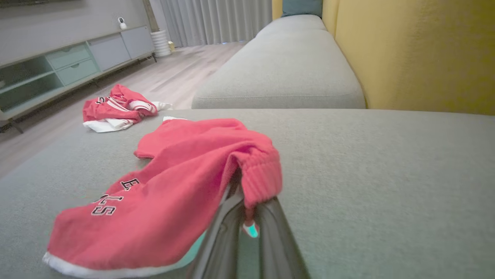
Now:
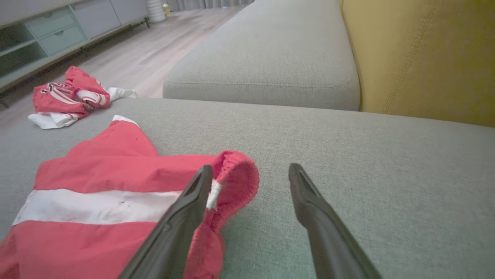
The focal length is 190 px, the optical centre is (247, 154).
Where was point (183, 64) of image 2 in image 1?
[211, 84]
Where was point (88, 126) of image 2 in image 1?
[145, 128]
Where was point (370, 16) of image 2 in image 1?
[366, 41]
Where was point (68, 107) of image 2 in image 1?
[125, 113]
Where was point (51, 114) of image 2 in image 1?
[108, 120]
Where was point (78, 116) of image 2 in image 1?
[133, 121]
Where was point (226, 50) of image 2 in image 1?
[247, 71]
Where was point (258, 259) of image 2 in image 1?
[328, 195]
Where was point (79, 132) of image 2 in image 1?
[138, 132]
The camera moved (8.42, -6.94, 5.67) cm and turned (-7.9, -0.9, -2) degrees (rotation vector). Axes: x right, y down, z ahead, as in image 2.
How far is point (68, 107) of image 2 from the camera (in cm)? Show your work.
Match in image 1: (125, 113)
Lens distortion: too large to triangulate
Depth: about 36.9 cm
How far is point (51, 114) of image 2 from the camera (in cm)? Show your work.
Match in image 1: (108, 120)
Lens distortion: too large to triangulate
Depth: about 36.7 cm
